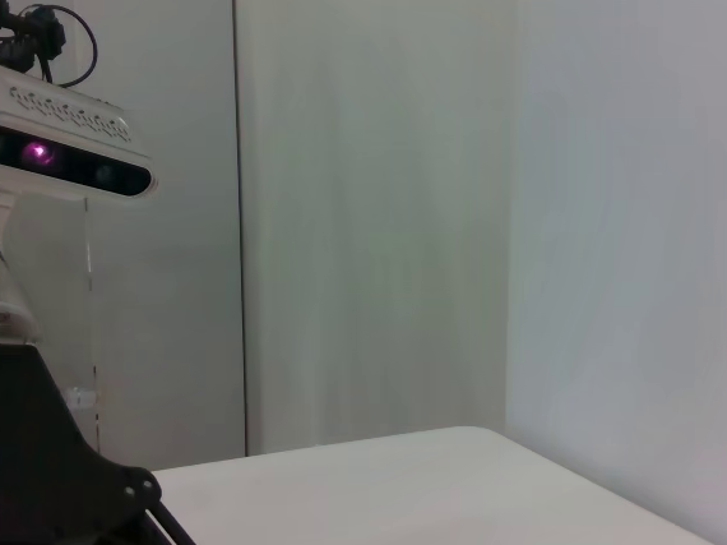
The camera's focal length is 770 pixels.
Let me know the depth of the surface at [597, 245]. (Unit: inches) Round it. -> 24 inches
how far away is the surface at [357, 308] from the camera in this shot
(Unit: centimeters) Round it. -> 121 centimeters
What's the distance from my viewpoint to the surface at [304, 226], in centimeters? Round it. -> 137 centimeters
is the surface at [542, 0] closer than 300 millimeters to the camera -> no
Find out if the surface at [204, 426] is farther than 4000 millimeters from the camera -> no
